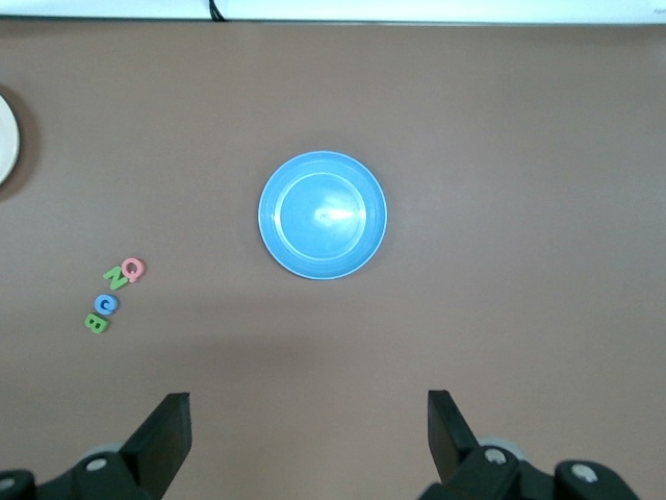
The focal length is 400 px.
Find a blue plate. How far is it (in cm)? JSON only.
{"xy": [323, 203], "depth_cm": 64.1}
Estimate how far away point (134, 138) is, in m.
0.643
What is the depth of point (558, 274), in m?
0.649
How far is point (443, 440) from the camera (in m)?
0.123
